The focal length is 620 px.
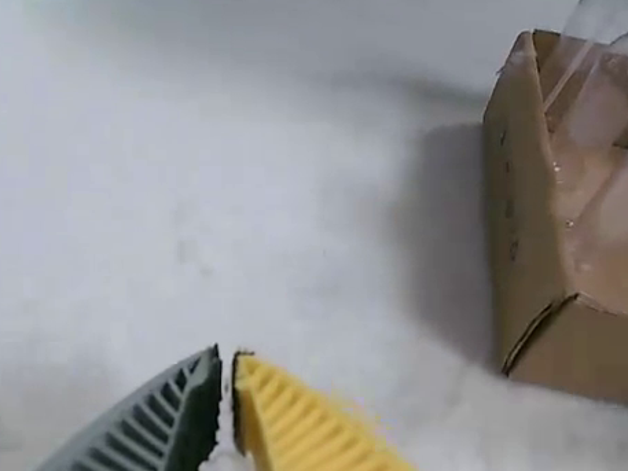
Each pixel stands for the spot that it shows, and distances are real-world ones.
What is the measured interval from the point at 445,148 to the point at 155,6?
0.591ft

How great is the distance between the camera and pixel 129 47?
0.316 m

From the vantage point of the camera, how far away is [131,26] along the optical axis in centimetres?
32.8

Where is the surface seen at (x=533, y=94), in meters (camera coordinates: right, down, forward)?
(0.083, -0.054, 0.243)

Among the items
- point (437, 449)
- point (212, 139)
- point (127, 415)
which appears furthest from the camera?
point (212, 139)

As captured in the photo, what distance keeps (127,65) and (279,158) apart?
9.7 cm

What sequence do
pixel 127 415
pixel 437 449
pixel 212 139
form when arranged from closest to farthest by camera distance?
pixel 127 415 → pixel 437 449 → pixel 212 139

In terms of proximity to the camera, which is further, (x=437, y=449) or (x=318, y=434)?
(x=437, y=449)

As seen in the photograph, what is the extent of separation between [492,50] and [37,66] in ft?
0.820

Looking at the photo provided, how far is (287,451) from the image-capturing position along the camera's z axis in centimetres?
9.9

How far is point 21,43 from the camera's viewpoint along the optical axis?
0.304m

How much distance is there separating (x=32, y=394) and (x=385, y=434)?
11.4 centimetres

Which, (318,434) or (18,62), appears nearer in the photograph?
(318,434)

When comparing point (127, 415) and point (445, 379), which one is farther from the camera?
point (445, 379)

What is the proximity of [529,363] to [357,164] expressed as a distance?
0.117 metres

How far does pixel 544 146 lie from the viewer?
220mm

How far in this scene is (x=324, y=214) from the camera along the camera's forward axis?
0.262m

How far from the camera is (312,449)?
9.9cm

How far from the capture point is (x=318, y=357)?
218mm

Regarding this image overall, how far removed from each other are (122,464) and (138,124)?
0.705 feet

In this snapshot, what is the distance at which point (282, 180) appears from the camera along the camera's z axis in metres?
0.271

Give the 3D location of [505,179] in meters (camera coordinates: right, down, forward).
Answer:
(0.076, -0.022, 0.253)

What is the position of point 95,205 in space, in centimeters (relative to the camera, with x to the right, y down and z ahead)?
(-8.8, -1.2, 24.4)
